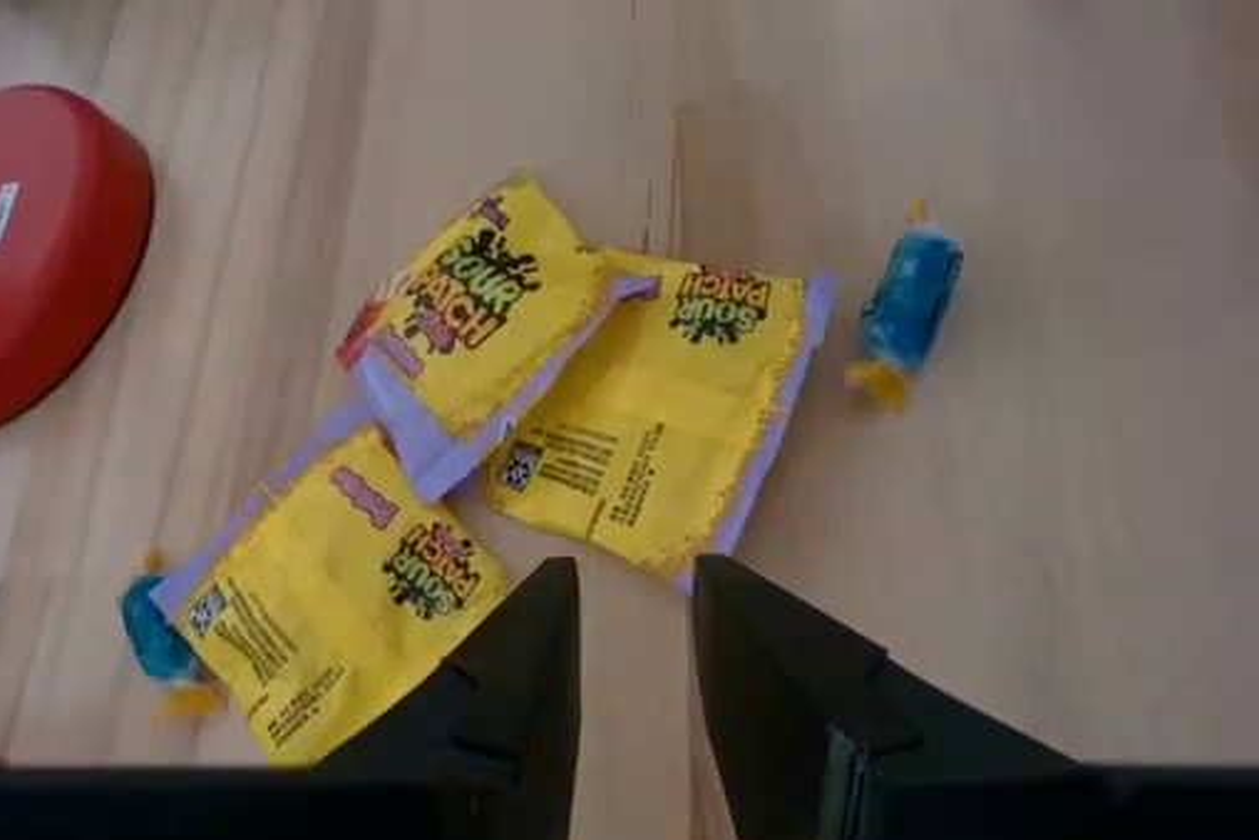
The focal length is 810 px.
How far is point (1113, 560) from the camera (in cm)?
15.9
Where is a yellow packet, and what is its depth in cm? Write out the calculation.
Location: (343, 582)
Edges: (223, 680), (425, 507)
Span in pixels = √((425 − 223)² + (680 − 507)²) = 266 px
Real span ≈ 7.0 cm
Distance = focal length × real span ÷ span in pixels = 810 × 7.0 ÷ 266 = 21.3 cm
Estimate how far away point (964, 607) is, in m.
0.165
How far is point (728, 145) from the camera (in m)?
0.224
